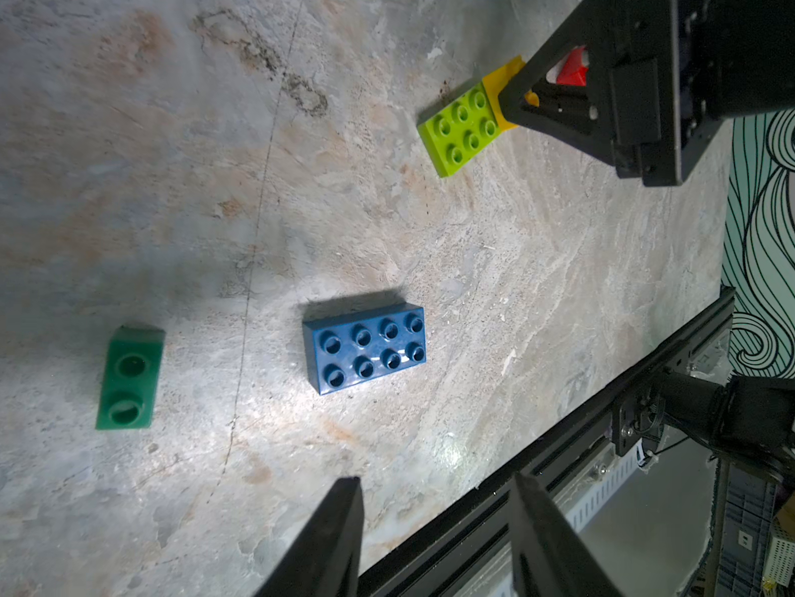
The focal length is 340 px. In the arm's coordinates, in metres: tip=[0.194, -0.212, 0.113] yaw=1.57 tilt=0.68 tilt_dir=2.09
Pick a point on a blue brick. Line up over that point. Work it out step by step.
Blue brick: at (361, 346)
Spot straight below the gripper: (332, 389)
Error right in the image ≈ 0.015 m
Error up in the image ≈ 0.018 m
Image right, in the arm's axes = (cos(yaw), sin(yaw)) = (cos(1.57), sin(1.57)) = (0.001, 1.000)
Image up, in the arm's axes = (-sin(yaw), cos(yaw)) = (-1.000, 0.001)
Move = error right × image right + error up × image up = 0.015 × (0.001, 1.000) + 0.018 × (-1.000, 0.001) = (-0.018, 0.015) m
New position = tip + move = (0.194, -0.212) + (-0.018, 0.015) = (0.176, -0.197) m
Distance to move = √((-0.018)² + 0.015²) = 0.023 m
Lined up to begin with (within 0.02 m)? 0.023 ≥ 0.02, so no
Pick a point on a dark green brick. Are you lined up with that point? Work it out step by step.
Dark green brick: at (133, 362)
Spot straight below the gripper: (332, 389)
Error right in the image ≈ -0.071 m
Error up in the image ≈ 0.026 m
Image right, in the arm's axes = (cos(yaw), sin(yaw)) = (cos(1.57), sin(1.57)) = (0.001, 1.000)
Image up, in the arm's axes = (-sin(yaw), cos(yaw)) = (-1.000, 0.001)
Move = error right × image right + error up × image up = -0.071 × (0.001, 1.000) + 0.026 × (-1.000, 0.001) = (-0.026, -0.071) m
New position = tip + move = (0.194, -0.212) + (-0.026, -0.071) = (0.168, -0.283) m
Distance to move = √((-0.026)² + (-0.071)²) = 0.076 m
Lined up (within 0.02 m)? 0.076 ≥ 0.02, so no
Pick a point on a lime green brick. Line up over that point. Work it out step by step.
Lime green brick: at (462, 127)
Spot straight below the gripper: (332, 389)
Error right in the image ≈ 0.087 m
Error up in the image ≈ 0.130 m
Image right, in the arm's axes = (cos(yaw), sin(yaw)) = (cos(1.57), sin(1.57)) = (0.001, 1.000)
Image up, in the arm's axes = (-sin(yaw), cos(yaw)) = (-1.000, 0.001)
Move = error right × image right + error up × image up = 0.087 × (0.001, 1.000) + 0.130 × (-1.000, 0.001) = (-0.130, 0.087) m
New position = tip + move = (0.194, -0.212) + (-0.130, 0.087) = (0.064, -0.125) m
Distance to move = √((-0.130)² + 0.087²) = 0.156 m
Lined up to begin with (within 0.02 m)? 0.156 ≥ 0.02, so no
